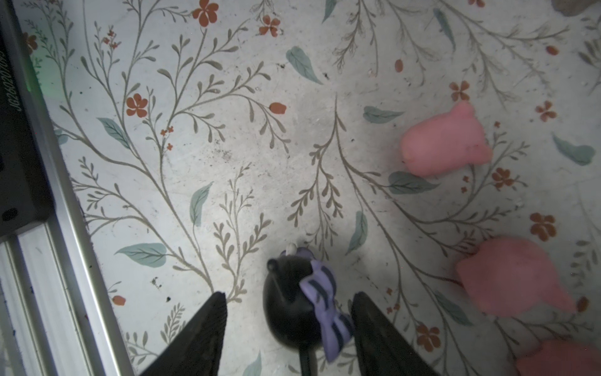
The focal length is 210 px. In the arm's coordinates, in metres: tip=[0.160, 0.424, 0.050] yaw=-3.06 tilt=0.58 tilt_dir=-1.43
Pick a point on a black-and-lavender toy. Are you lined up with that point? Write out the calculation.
Black-and-lavender toy: pixel (293, 305)
Where the gripper would land: (287, 303)
Offset right in the picture ≈ 0.002 m
Offset up in the picture ≈ 0.004 m
Picture right, in the arm's axes = (cos(yaw), sin(yaw)) = (cos(-3.06), sin(-3.06)) = (-0.997, -0.082)
Picture up, in the arm's axes = (-sin(yaw), cos(yaw)) = (0.082, -0.997)
Move = offset right × picture right + offset up × picture up = 0.002 × (-0.997, -0.082) + 0.004 × (0.082, -0.997) = (-0.002, -0.004) m
New position = tip + move = (0.160, 0.424) + (-0.002, -0.004) = (0.158, 0.420) m
Length of the move = √((-0.002)² + (-0.004)²) = 0.004 m
Lined up (within 0.02 m)? 0.004 < 0.02, so yes
